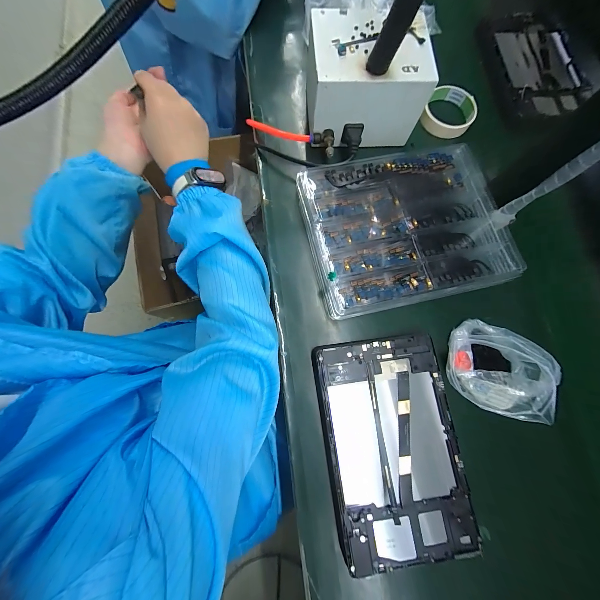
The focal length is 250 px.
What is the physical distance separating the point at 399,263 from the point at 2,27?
1701mm

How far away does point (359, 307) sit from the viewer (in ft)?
1.11

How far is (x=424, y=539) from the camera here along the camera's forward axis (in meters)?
0.28

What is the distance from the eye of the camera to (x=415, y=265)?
34.8cm

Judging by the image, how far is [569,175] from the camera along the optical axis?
29.4 centimetres

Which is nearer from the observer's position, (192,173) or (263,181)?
(192,173)

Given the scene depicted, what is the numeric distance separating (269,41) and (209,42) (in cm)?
12.9

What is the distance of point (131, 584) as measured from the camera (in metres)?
0.11

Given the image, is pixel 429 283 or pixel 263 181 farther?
pixel 263 181

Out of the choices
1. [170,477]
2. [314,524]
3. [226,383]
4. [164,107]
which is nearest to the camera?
[170,477]

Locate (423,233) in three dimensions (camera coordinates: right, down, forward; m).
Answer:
(0.176, -0.094, 0.359)

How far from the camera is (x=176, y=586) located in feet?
0.41

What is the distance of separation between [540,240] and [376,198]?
0.32 metres

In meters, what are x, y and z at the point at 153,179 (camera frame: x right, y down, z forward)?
(-0.399, -0.329, 0.687)

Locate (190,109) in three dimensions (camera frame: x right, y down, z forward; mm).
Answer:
(-125, -217, 288)

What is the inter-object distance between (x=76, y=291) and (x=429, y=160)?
20.78 inches

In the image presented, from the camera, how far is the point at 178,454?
16.1 centimetres

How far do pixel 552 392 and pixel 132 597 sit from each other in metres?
0.38

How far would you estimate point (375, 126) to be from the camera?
380 millimetres

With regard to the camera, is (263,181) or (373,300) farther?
(263,181)

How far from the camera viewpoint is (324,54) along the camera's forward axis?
326mm

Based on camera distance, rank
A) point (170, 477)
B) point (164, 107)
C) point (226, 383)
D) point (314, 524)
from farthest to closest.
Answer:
1. point (314, 524)
2. point (164, 107)
3. point (226, 383)
4. point (170, 477)

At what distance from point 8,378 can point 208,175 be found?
25.7 cm
